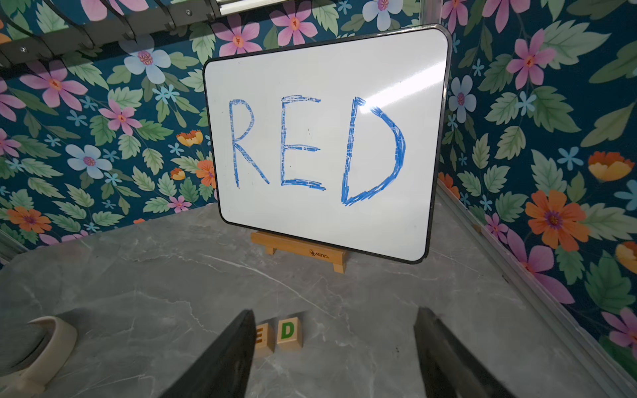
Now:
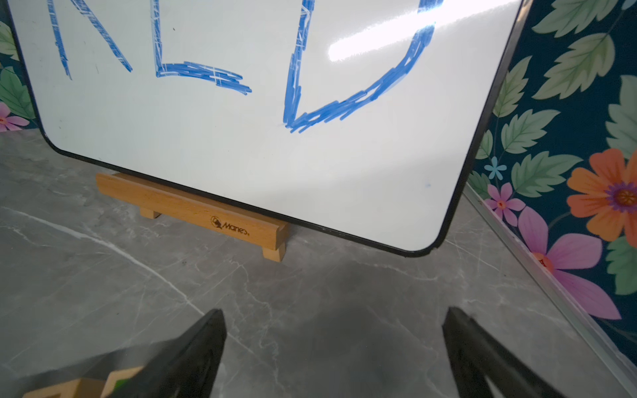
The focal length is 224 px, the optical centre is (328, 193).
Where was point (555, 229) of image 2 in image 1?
[527, 243]
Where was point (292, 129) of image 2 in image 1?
[345, 204]
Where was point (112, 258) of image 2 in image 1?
[258, 276]
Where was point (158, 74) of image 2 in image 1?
[282, 184]
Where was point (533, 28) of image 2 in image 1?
[485, 117]
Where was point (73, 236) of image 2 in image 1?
[236, 265]
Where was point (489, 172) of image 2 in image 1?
[483, 205]
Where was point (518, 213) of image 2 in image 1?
[505, 234]
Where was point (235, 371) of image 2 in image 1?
[328, 326]
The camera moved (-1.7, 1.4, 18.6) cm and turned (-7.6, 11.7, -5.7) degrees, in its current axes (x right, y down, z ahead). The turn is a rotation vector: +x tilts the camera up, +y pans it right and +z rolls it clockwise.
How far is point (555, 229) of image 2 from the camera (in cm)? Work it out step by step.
Same point in image 1: (527, 243)
Lens distortion: small
Corrected for the turn = (527, 243) rotated by (7.6, -11.7, 5.7) degrees = (450, 222)
Disparity in x = 450 - 555 = -105 px
Pixels from centre = 450 - 328 = 122 px
Depth = (focal length * move right - pixels from centre * move ahead) / disparity = (224 * (-1.7) - 122 * 18.6) / (-105) = (-380.8 - 2269.2) / (-105) = -2650 / (-105) = 25.2 cm
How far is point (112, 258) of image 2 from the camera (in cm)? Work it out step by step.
Same point in image 1: (258, 276)
Lens distortion: small
Corrected for the turn = (258, 276) rotated by (7.6, -11.7, 5.7) degrees = (200, 240)
Disparity in x = 200 - 112 = 88 px
Pixels from centre = 200 - 328 = -128 px
Depth = (focal length * move right - pixels from centre * move ahead) / disparity = (224 * (-1.7) - (-128) * 18.6) / 88 = (-380.8 - (-2380.8)) / 88 = 2000 / 88 = 22.7 cm
